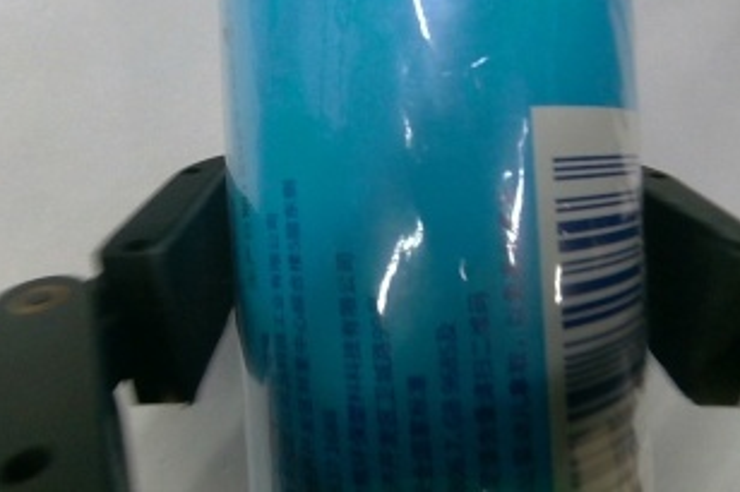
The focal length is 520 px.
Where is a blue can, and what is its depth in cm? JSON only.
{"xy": [431, 154], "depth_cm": 6.2}
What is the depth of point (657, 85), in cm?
11.0
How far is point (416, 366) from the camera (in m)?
0.06
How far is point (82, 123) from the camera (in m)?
0.11
